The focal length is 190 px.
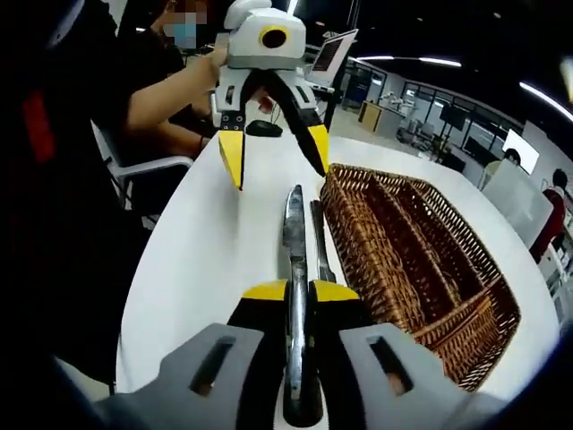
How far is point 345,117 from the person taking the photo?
15.261ft

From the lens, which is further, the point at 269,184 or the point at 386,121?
the point at 386,121

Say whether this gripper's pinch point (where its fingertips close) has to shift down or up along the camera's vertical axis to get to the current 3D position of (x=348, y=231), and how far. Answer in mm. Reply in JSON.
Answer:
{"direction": "up", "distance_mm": 23}

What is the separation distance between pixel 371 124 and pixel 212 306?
4.943 metres

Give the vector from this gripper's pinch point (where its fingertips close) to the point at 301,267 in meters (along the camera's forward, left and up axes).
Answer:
(0.005, 0.007, 0.007)

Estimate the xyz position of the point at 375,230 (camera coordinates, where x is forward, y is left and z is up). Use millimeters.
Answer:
(248, -112, -41)

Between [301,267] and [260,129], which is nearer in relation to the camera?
[301,267]

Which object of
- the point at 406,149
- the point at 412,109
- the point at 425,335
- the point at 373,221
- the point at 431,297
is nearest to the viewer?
the point at 425,335

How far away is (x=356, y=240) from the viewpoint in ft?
0.577

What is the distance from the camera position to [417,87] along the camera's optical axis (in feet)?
13.561

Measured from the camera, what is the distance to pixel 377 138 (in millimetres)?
3833

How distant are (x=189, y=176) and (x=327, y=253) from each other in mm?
246

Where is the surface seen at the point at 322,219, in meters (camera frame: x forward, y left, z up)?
(0.253, -0.036, -0.025)

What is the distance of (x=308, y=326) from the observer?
0.282 feet

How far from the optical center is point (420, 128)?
13.281 ft

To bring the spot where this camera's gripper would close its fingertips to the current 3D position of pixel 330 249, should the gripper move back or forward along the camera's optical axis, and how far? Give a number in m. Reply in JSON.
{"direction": "forward", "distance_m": 0.090}

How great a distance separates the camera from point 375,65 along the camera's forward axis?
457.7 cm

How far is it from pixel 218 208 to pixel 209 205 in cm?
1.4

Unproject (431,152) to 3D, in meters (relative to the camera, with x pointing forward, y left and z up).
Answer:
(3.694, -3.314, 1.189)

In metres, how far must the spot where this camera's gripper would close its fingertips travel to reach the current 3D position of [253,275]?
0.069

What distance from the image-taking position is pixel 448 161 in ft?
9.679

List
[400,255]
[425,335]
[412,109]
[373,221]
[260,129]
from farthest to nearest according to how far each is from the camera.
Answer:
[412,109] → [260,129] → [373,221] → [400,255] → [425,335]

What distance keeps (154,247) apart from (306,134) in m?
0.201

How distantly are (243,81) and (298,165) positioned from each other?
0.235 metres

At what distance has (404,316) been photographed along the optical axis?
0.145m

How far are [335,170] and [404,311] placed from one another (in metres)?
0.220

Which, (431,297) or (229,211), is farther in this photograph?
(229,211)
